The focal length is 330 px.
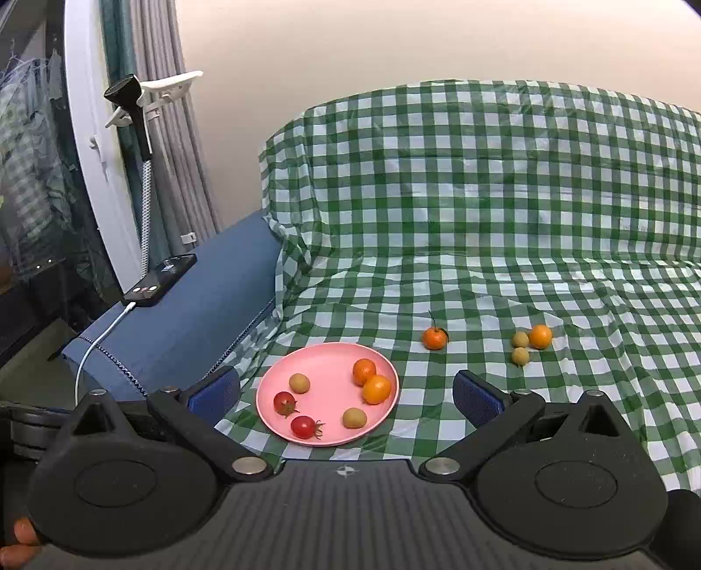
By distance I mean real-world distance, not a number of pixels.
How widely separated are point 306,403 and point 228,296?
0.744 ft

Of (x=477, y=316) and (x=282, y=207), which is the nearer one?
(x=477, y=316)

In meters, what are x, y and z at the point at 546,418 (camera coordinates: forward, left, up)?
(0.073, -0.054, -0.034)

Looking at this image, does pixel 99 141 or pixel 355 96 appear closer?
pixel 355 96

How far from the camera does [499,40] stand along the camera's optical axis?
2.054 ft

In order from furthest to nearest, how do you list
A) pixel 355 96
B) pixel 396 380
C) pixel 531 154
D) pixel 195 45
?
pixel 195 45 → pixel 355 96 → pixel 531 154 → pixel 396 380

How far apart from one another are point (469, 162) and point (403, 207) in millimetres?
190

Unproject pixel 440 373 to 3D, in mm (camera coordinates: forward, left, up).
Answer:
(459, -138, -117)

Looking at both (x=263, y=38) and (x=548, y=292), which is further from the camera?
(x=263, y=38)

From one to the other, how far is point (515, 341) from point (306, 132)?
2.227 ft

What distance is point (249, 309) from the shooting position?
23.07 inches

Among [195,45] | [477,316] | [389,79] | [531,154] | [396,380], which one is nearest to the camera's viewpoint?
[396,380]

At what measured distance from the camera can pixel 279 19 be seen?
75.5cm

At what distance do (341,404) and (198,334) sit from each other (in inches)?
9.32

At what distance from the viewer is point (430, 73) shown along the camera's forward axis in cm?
73.9

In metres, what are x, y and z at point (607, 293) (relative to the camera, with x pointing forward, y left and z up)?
(0.514, -0.533, 0.001)

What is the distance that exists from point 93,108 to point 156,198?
49.4 centimetres

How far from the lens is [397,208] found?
740 mm

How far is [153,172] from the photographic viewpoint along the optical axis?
78.4cm

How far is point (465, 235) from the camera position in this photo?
0.716 m

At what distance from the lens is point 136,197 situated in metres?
0.875

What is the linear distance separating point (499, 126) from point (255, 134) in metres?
0.770

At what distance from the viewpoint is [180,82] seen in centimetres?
62.8
